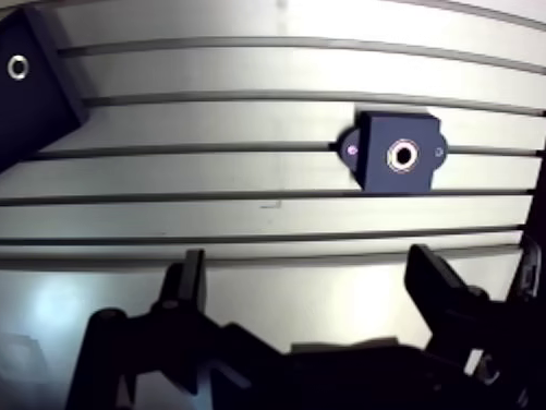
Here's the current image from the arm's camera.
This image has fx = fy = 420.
How far does point column 366, row 148 lie from the point of view of this shot, in millimeters? 384
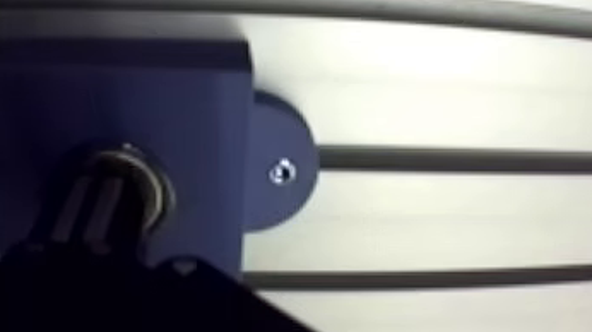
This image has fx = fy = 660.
How far does point column 421, row 206 lie from the point of view of this shot, in millimeters? 220
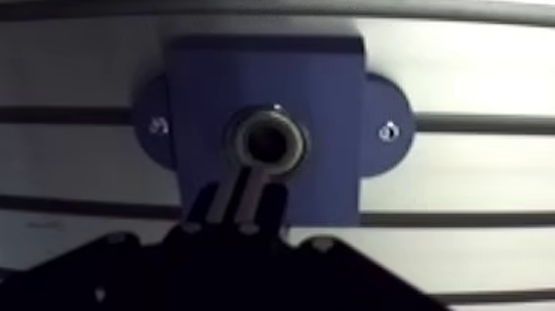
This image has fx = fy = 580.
How far does point column 470, row 308 lie from the point of view of this shot, in millimeters? 286
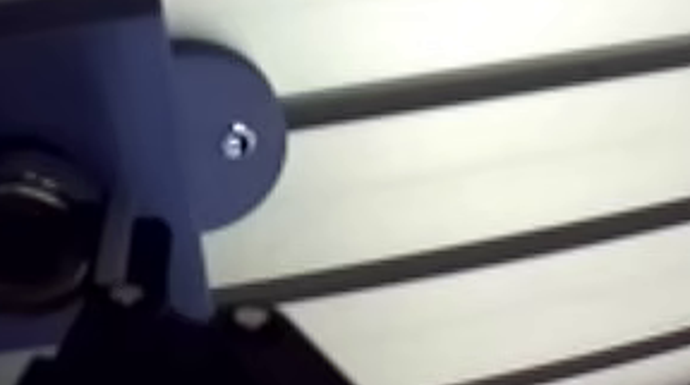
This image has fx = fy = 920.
How far does point column 624, row 367 lie from the point of view of this shot, in millimeters? 281
